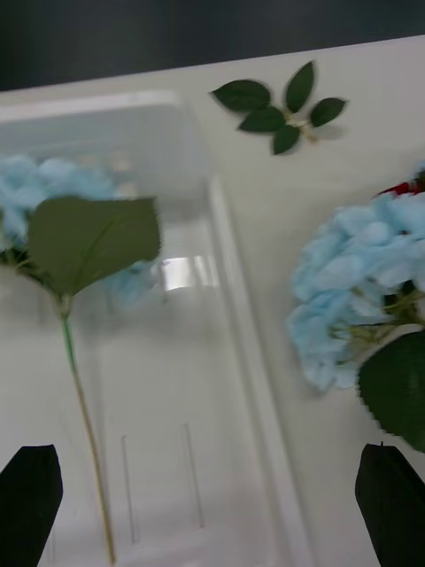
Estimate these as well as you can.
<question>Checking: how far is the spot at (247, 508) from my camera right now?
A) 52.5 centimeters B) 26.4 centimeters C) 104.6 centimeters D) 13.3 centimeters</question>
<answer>B</answer>
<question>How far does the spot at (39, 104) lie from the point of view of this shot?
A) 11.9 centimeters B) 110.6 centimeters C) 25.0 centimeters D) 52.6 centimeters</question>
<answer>C</answer>
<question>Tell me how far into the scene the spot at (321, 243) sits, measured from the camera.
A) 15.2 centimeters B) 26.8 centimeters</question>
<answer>B</answer>
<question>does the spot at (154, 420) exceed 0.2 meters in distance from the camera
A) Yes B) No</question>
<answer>A</answer>
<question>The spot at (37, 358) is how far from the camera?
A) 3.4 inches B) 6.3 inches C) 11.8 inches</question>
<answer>C</answer>
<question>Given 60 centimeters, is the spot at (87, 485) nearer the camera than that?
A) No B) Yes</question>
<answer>B</answer>
